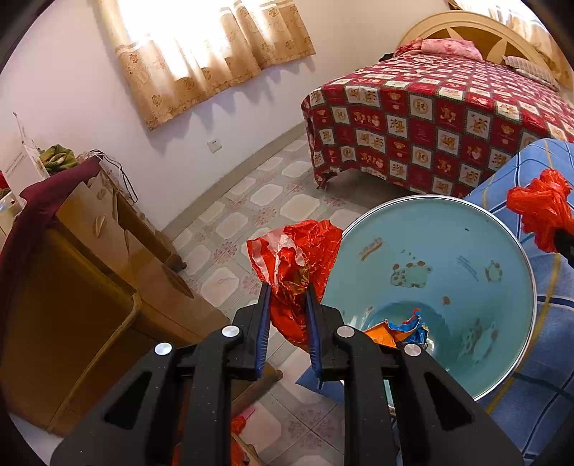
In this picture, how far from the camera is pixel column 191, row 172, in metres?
1.384 m
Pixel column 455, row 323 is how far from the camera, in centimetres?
24.5 cm
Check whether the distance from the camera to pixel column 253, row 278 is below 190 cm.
Yes
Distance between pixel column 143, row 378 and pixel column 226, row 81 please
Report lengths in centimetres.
158.9 cm
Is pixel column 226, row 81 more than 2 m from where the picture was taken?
No
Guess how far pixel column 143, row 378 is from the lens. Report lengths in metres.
0.046 m
